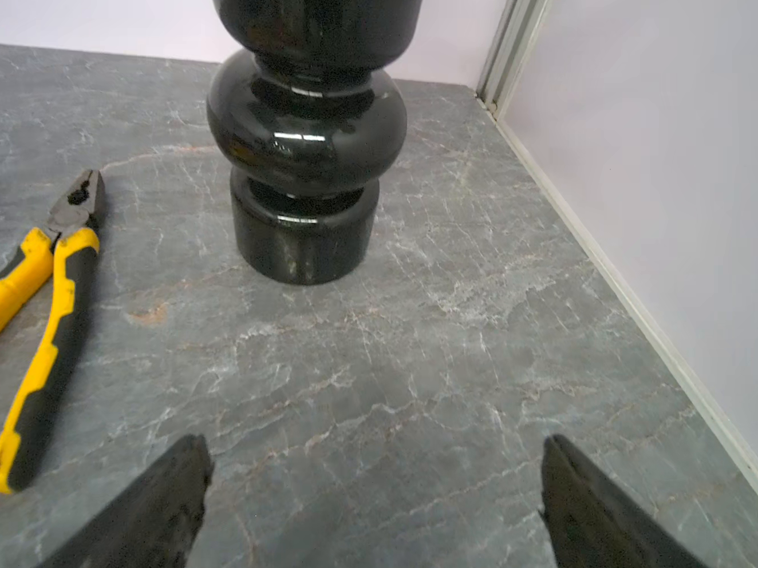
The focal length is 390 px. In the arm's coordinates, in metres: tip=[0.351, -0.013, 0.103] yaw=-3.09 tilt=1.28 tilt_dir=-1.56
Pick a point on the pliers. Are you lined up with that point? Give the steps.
Pliers: pixel (58, 247)
Spot straight below the gripper: (339, 547)
Error right in the image ≈ -0.163 m
Error up in the image ≈ 0.115 m
Image right, in the arm's axes = (cos(yaw), sin(yaw)) = (cos(-3.09), sin(-3.09)) = (-0.999, -0.052)
Image up, in the arm's axes = (-sin(yaw), cos(yaw)) = (0.052, -0.999)
Move = error right × image right + error up × image up = -0.163 × (-0.999, -0.052) + 0.115 × (0.052, -0.999) = (0.169, -0.106) m
New position = tip + move = (0.351, -0.013) + (0.169, -0.106) = (0.520, -0.119) m
Distance to move = √(0.169² + (-0.106)²) = 0.199 m
Lined up (within 0.02 m)? 0.199 ≥ 0.02, so no
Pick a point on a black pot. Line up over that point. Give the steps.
Black pot: pixel (322, 88)
Spot straight below the gripper: (339, 547)
Error right in the image ≈ -0.026 m
Error up in the image ≈ 0.128 m
Image right, in the arm's axes = (cos(yaw), sin(yaw)) = (cos(-3.09), sin(-3.09)) = (-0.999, -0.052)
Image up, in the arm's axes = (-sin(yaw), cos(yaw)) = (0.052, -0.999)
Move = error right × image right + error up × image up = -0.026 × (-0.999, -0.052) + 0.128 × (0.052, -0.999) = (0.033, -0.127) m
New position = tip + move = (0.351, -0.013) + (0.033, -0.127) = (0.384, -0.140) m
Distance to move = √(0.033² + (-0.127)²) = 0.131 m
Lined up to begin with (within 0.02 m)? 0.131 ≥ 0.02, so no
